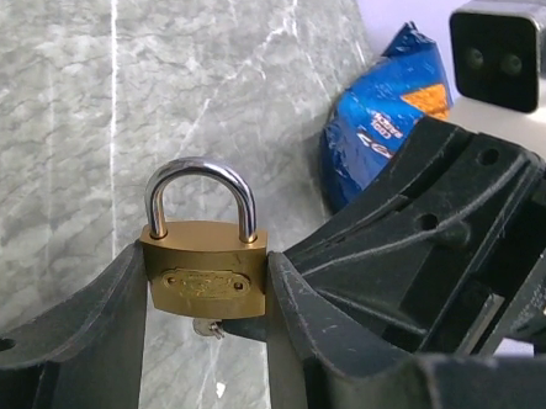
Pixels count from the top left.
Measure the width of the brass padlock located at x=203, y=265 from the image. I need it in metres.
Approximately 0.037m
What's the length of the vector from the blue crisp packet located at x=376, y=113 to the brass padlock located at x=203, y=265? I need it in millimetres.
Approximately 439mm
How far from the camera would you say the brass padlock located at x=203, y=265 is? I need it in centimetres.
Approximately 13.6cm
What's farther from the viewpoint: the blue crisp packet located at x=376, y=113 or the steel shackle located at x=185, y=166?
The blue crisp packet
